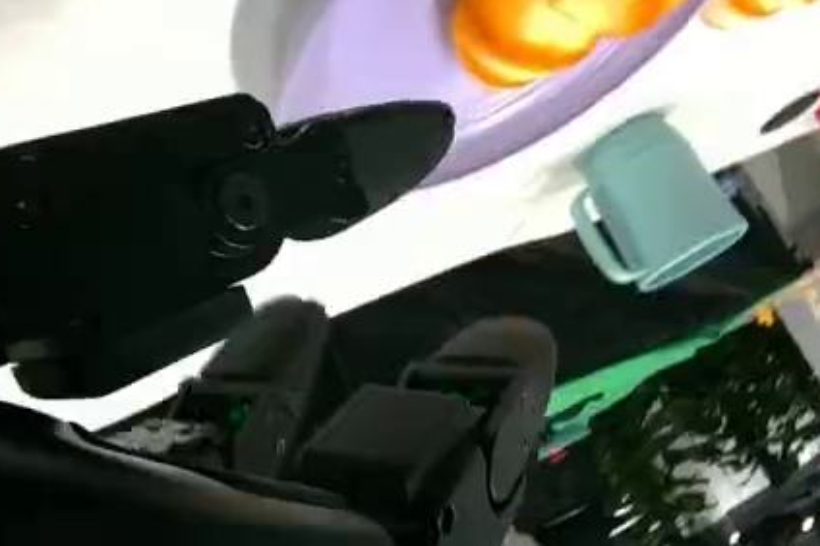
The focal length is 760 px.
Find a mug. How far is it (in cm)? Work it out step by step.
Pixel: (660, 200)
Edges: (587, 250), (702, 166)
Size in pixels = sqrt((702 - 587)**2 + (250 - 166)**2) = 142 px
Physical size ~ 9.2 cm
Depth = focal length * physical size / size in pixels = 760 * 9.2 / 142 = 49.2 cm
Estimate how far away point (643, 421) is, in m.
4.40
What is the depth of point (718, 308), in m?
1.06
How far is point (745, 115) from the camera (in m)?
0.61
